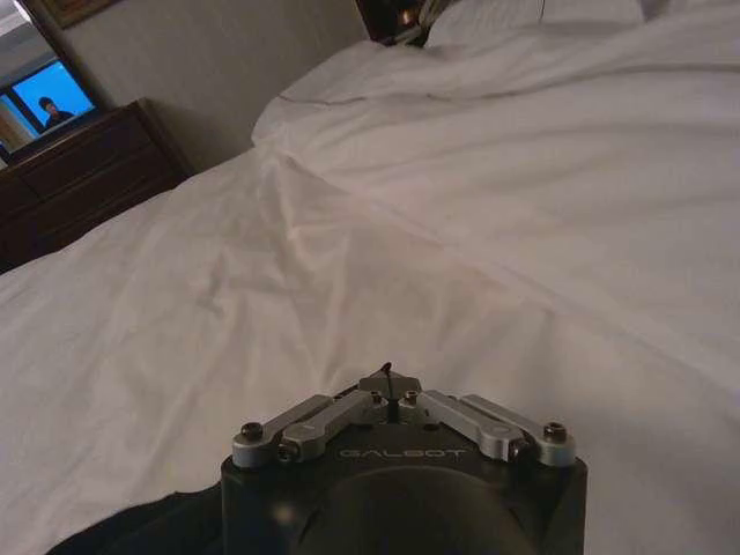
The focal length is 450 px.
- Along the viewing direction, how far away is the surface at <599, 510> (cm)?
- 20.3 centimeters.
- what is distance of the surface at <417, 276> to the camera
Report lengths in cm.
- 43.0 centimeters.
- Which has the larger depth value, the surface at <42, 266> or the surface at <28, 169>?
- The surface at <28, 169>.
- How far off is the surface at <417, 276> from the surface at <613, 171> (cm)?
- 19.5 centimeters.
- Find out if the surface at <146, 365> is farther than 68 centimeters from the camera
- Nope.
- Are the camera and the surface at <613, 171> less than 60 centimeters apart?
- Yep.
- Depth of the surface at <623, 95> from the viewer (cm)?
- 30.9 centimeters.
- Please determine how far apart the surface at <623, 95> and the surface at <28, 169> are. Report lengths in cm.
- 299.8 centimeters.
